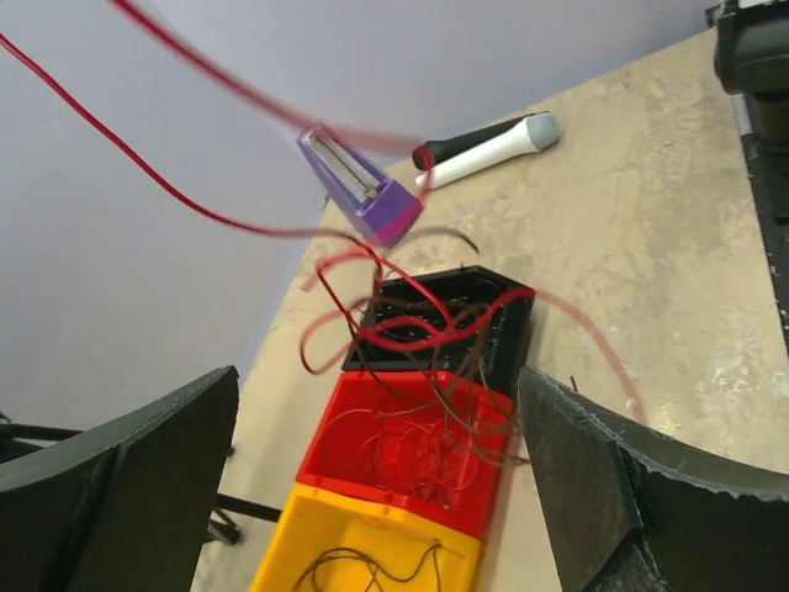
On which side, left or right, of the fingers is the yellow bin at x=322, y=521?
left
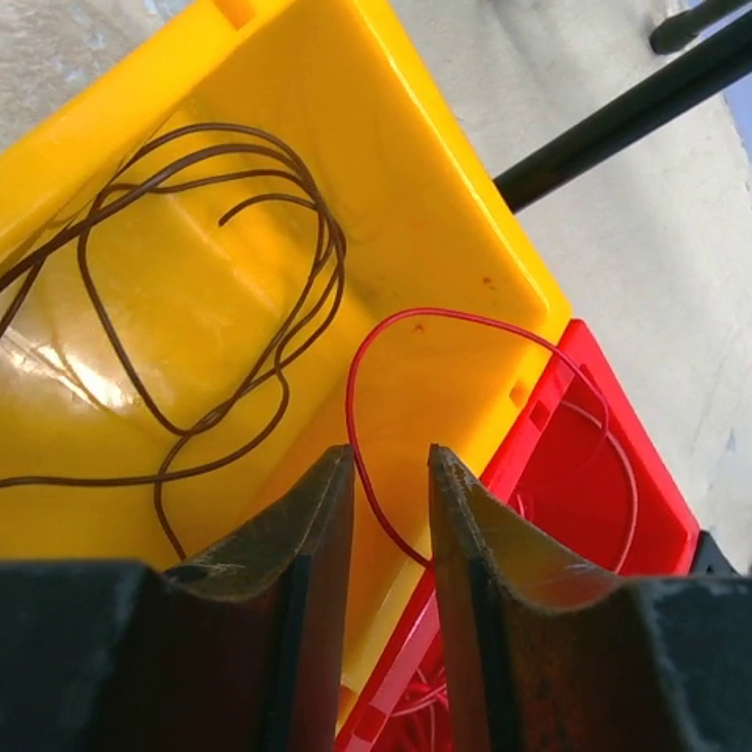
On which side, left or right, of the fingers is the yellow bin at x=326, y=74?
left
